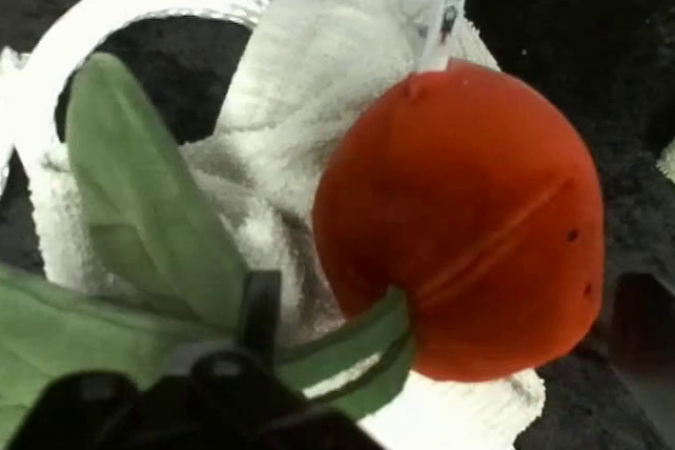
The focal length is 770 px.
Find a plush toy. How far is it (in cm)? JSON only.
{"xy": [472, 239], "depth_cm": 18.0}
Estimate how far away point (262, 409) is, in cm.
10.8
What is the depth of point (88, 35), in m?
0.239
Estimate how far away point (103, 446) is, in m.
0.100
